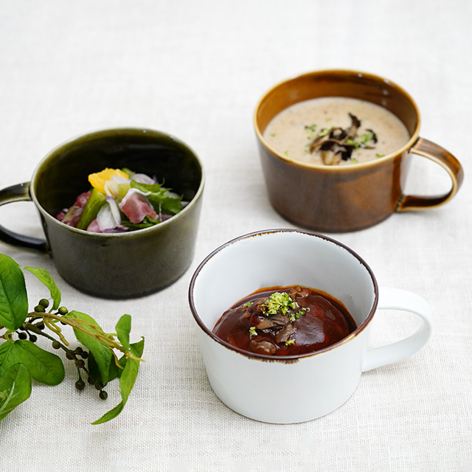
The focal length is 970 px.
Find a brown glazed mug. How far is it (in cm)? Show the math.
Pixel: (354, 181)
Endpoints: (258, 138), (460, 185)
Size in pixels = sqrt((460 - 258)^2 + (185 - 138)^2) = 207 px
Real size: about 14.5 cm
Depth = focal length * real size / size in pixels = 970 * 14.5 / 207 = 67.9 cm
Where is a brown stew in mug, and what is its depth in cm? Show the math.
Pixel: (285, 321)
Endpoints: (214, 325), (352, 318)
Size in pixels = sqrt((352 - 214)^2 + (325 - 318)^2) = 138 px
Real size: about 7.7 cm
Depth = focal length * real size / size in pixels = 970 * 7.7 / 138 = 54.1 cm
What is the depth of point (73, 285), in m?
0.646
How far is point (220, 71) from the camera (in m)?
0.873
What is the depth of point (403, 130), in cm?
70.8
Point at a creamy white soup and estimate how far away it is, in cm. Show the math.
Pixel: (335, 132)
Endpoints: (265, 132), (408, 133)
Size in pixels = sqrt((408 - 265)^2 + (133 - 132)^2) = 143 px
Real size: about 10.5 cm
Depth = focal length * real size / size in pixels = 970 * 10.5 / 143 = 71.2 cm
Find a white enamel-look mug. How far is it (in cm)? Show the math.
Pixel: (304, 371)
Endpoints: (193, 316), (428, 338)
Size in pixels = sqrt((428 - 193)^2 + (338 - 316)^2) = 236 px
Real size: about 13.5 cm
Depth = focal length * real size / size in pixels = 970 * 13.5 / 236 = 55.5 cm
